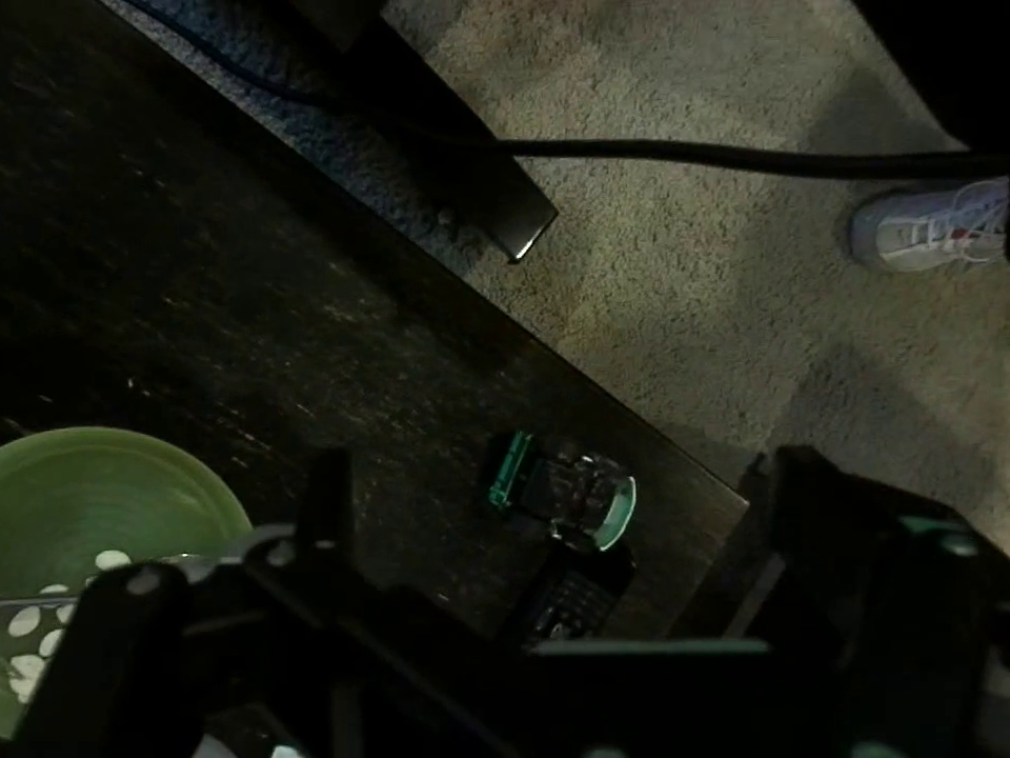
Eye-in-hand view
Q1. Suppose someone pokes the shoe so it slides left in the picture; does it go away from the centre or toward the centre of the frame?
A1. toward the centre

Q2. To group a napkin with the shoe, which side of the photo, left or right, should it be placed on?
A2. right

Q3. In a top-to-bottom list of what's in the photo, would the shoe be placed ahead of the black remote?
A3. yes

